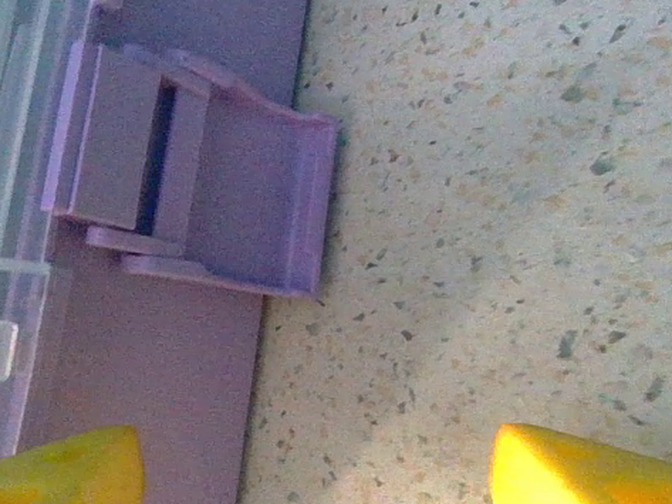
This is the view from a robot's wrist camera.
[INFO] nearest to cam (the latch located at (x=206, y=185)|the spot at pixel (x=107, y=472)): the spot at pixel (x=107, y=472)
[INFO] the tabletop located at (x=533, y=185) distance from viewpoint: 12.0 cm
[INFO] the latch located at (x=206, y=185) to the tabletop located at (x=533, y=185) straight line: 7.3 cm
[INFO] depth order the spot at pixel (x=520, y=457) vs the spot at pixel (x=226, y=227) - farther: the spot at pixel (x=226, y=227)
